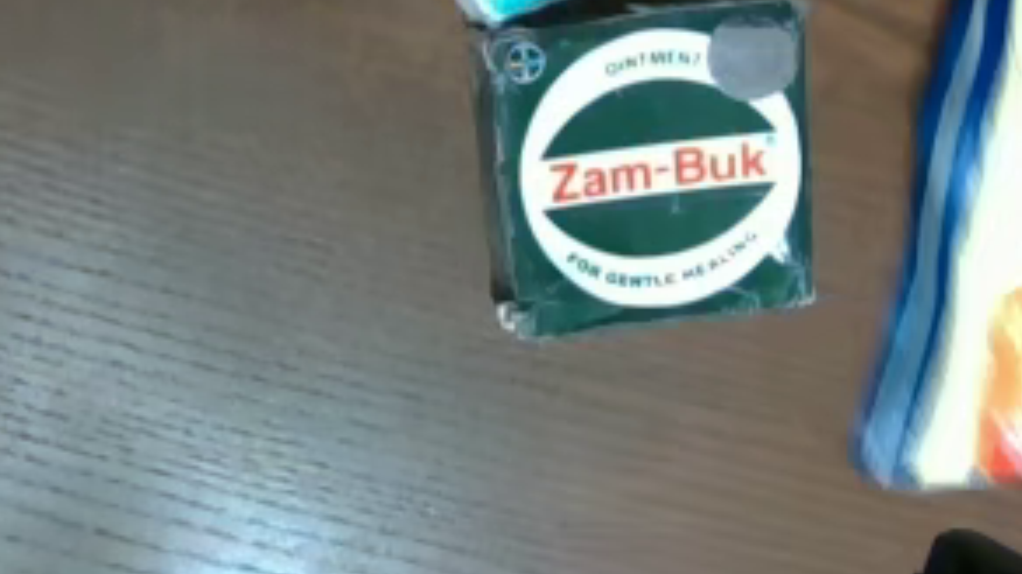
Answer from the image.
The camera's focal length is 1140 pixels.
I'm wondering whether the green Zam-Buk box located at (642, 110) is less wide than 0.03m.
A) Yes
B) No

B) No

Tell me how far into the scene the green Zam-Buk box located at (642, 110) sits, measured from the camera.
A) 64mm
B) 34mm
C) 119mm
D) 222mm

D) 222mm

